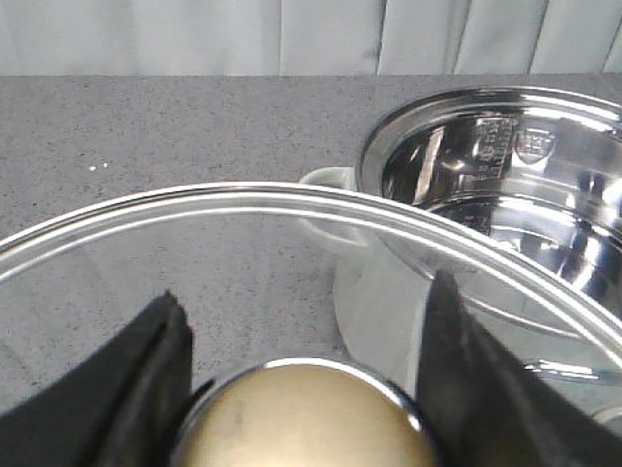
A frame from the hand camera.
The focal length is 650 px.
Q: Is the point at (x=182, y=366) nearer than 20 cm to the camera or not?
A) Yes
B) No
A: A)
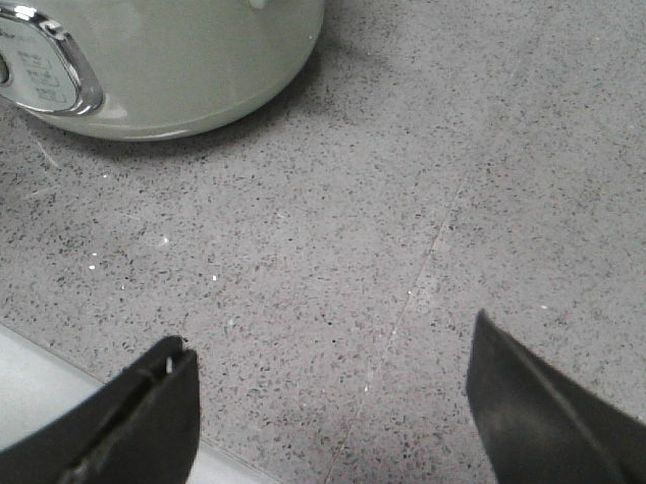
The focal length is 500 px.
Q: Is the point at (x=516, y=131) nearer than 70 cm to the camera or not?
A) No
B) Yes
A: B)
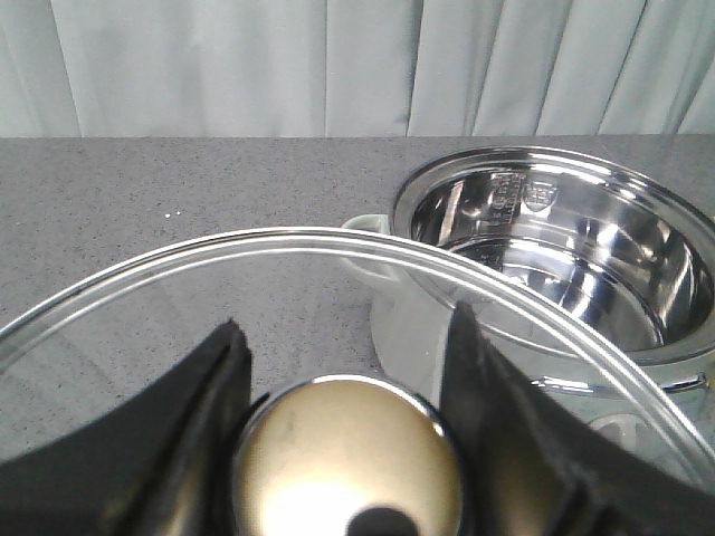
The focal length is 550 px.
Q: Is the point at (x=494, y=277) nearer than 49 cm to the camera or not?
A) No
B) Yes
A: B)
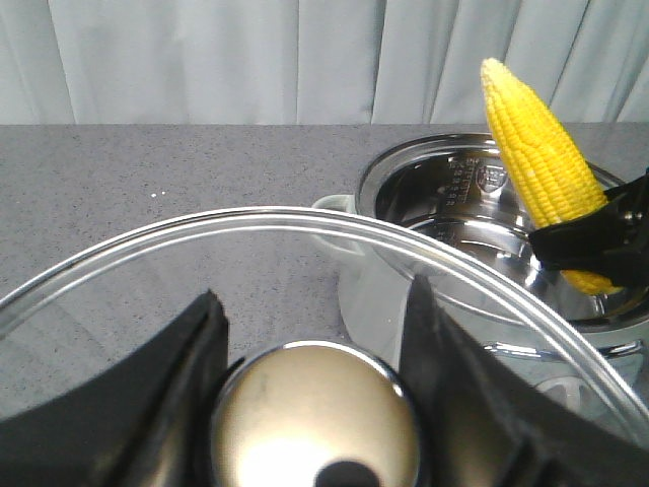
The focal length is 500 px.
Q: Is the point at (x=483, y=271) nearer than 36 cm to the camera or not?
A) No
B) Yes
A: B)
